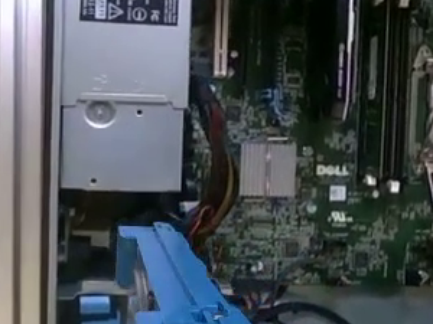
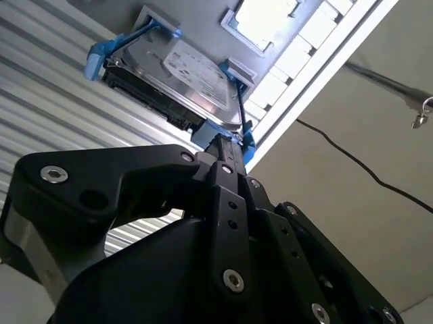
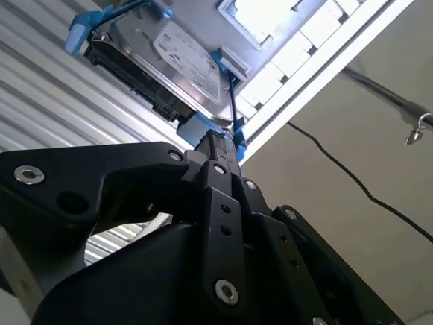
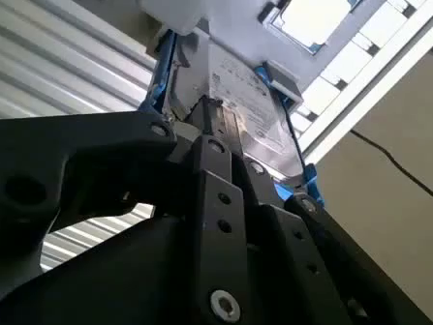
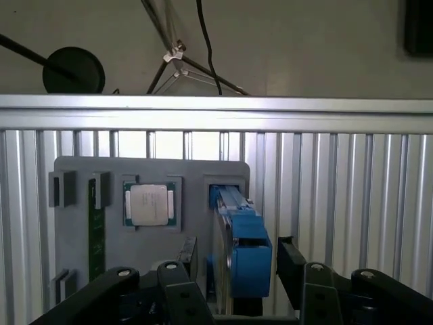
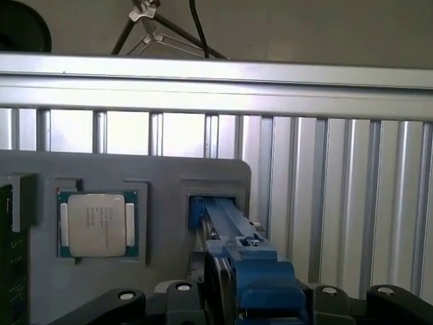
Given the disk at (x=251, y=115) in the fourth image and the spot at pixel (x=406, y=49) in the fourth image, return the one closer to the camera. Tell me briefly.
The disk at (x=251, y=115) in the fourth image, it seems.
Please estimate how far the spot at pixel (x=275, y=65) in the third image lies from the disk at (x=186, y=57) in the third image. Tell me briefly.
That's roughly 0.134 metres.
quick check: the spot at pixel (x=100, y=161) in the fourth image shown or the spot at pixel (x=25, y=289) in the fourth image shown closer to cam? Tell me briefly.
The spot at pixel (x=25, y=289) in the fourth image shown is in front.
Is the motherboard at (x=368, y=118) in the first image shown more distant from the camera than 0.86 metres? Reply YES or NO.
NO
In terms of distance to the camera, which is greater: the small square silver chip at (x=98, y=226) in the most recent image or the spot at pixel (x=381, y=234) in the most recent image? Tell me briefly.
The spot at pixel (x=381, y=234) in the most recent image is the farther one.
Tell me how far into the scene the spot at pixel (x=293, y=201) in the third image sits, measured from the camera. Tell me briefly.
Estimated at 1.558 metres.
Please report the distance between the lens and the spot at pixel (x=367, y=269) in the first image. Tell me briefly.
That's 0.493 metres.
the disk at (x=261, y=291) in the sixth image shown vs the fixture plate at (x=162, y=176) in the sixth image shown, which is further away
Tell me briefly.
It would be the fixture plate.
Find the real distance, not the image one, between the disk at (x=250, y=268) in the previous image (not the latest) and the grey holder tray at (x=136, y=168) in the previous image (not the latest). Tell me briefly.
roughly 0.187 metres
